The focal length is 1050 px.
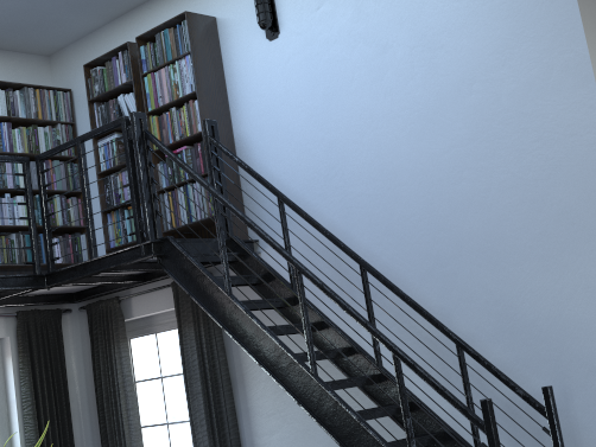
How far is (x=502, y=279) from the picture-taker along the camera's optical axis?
5844 millimetres

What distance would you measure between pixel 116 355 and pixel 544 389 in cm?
362

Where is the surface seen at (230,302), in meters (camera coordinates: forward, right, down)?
(6.04, -0.39, 0.45)

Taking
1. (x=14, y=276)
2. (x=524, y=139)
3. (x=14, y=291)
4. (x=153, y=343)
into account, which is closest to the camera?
(x=524, y=139)

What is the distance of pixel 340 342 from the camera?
6.23 metres

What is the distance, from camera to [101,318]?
8.03m

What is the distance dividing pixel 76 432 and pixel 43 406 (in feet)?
1.40

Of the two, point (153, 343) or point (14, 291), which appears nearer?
point (14, 291)

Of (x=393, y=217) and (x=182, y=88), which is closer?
(x=393, y=217)

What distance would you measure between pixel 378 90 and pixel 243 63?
1188mm

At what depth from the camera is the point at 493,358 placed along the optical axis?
5882mm

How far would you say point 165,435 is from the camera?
7907 mm

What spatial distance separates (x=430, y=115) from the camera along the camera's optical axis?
20.2ft

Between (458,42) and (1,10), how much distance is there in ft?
11.5

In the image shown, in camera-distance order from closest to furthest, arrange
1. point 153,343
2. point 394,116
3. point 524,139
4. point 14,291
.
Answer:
point 524,139 → point 394,116 → point 14,291 → point 153,343

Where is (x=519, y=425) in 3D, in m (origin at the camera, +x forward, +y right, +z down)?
(5.46, 1.12, 1.02)

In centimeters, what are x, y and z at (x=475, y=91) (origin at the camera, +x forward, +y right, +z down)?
(596, 100, -74)

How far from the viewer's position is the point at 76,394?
8244 millimetres

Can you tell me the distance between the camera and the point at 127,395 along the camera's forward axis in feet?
25.8

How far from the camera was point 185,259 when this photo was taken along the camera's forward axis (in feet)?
20.7

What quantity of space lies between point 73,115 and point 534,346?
4.38 metres

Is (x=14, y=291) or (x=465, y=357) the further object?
(x=14, y=291)

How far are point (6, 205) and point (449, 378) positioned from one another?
3641 mm
